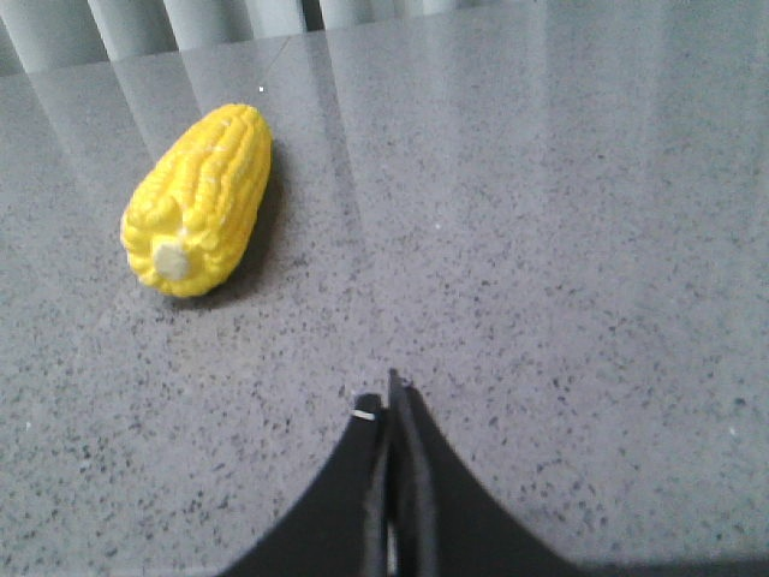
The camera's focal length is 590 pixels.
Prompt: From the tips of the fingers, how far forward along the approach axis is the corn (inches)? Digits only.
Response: 5.3

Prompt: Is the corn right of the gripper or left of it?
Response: left

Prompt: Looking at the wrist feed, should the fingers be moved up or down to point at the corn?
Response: up

